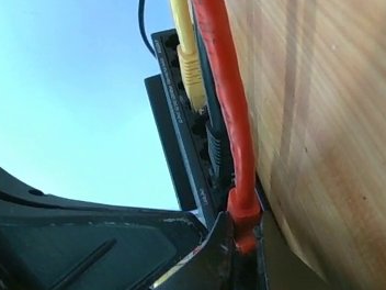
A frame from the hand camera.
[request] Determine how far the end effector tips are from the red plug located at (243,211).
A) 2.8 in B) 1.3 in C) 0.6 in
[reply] C) 0.6 in
